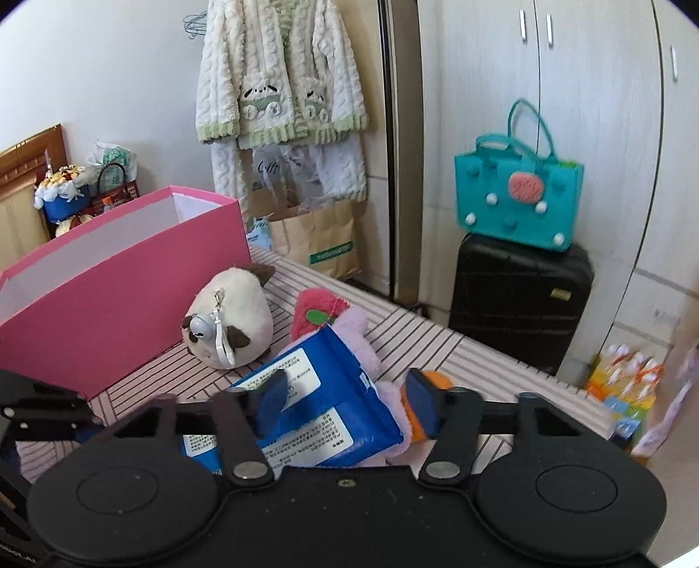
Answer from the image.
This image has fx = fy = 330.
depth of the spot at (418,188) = 46.1 inches
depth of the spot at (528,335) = 27.4 inches
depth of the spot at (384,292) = 54.4 inches
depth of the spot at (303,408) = 6.0 inches
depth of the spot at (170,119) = 43.6 inches
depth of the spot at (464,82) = 26.8 inches
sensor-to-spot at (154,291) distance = 9.6 inches
